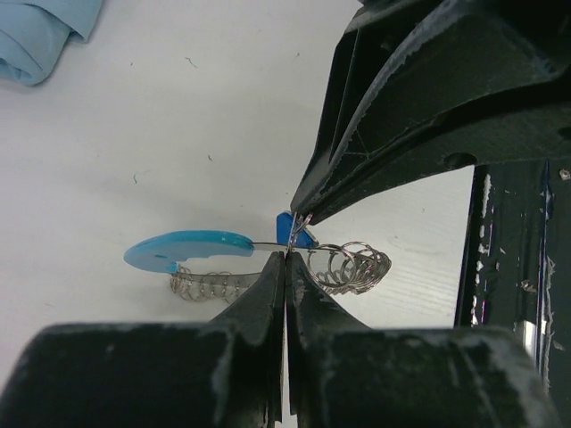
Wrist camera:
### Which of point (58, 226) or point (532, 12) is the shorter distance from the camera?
point (532, 12)

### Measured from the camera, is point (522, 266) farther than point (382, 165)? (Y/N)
Y

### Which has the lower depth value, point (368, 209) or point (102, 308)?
point (102, 308)

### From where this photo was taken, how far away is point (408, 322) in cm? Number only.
29.5

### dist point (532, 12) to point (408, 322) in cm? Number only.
27.8

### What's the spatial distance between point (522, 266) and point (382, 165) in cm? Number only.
28.2

